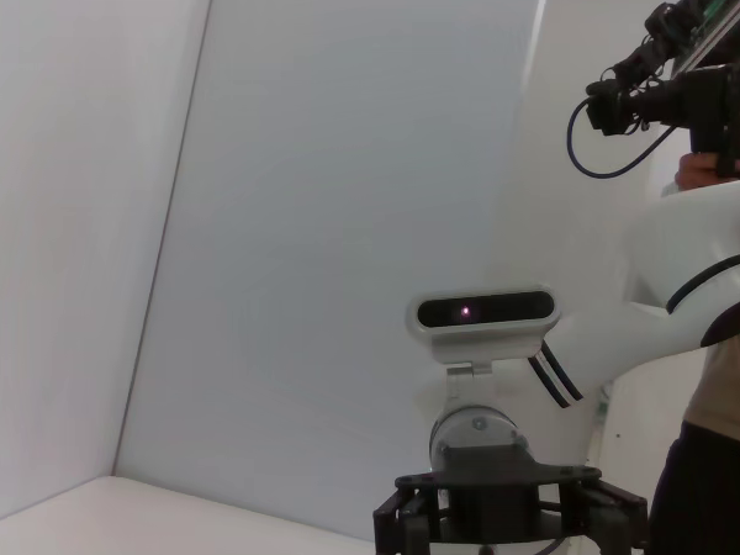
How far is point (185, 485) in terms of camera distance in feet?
2.830

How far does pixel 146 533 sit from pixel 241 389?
0.187 meters

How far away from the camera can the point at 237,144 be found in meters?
0.873

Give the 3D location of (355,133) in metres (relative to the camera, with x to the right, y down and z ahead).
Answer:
(-0.016, -0.164, 0.859)

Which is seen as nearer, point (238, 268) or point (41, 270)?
point (41, 270)

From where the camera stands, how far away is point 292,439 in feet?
2.794

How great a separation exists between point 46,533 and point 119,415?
0.603ft

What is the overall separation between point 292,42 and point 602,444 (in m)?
1.067

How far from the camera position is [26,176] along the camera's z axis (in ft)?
2.059

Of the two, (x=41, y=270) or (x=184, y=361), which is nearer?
(x=41, y=270)

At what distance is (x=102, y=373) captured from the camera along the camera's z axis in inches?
31.94

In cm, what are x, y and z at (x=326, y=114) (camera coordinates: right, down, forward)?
(-5.0, -18.8, 86.4)

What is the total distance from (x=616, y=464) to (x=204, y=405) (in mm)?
980

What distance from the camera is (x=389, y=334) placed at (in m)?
0.845

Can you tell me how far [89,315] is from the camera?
0.762 m

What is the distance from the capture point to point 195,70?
2.887 feet

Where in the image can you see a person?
(724,391)
